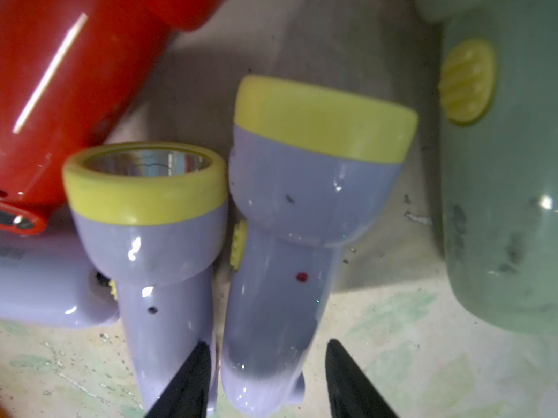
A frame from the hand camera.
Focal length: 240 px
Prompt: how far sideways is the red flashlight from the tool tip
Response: left by 53 millimeters

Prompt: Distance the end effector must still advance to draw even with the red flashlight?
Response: 6 millimeters

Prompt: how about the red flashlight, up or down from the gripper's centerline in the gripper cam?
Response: up

